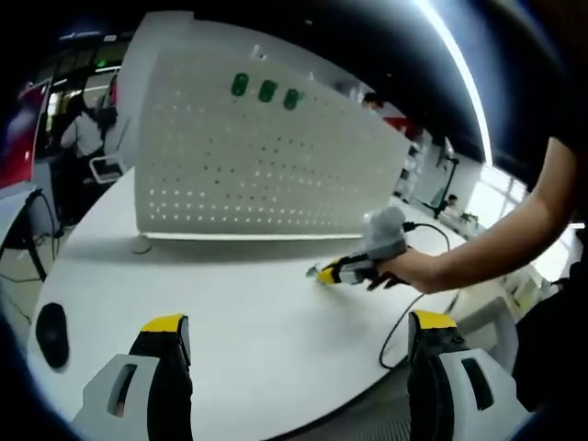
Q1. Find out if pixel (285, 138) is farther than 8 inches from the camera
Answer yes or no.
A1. Yes

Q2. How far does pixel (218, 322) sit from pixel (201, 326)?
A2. About 1.0 inches

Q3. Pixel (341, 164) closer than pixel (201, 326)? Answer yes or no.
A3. No

